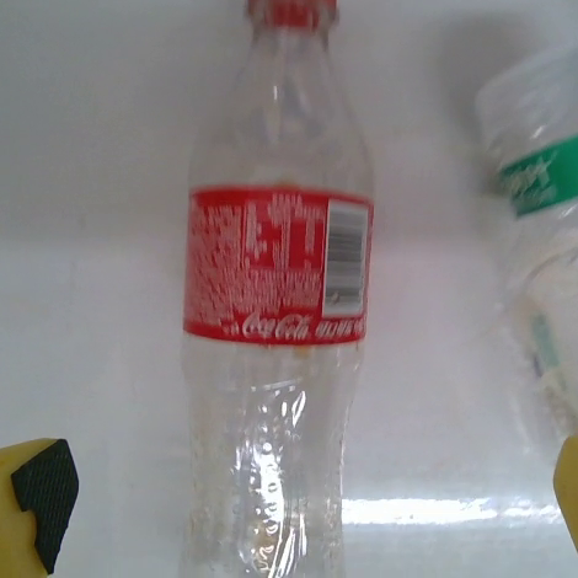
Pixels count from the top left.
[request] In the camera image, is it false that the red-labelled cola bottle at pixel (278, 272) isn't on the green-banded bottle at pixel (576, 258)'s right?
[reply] no
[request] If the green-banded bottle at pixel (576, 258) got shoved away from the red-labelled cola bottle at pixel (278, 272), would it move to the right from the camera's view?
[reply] yes
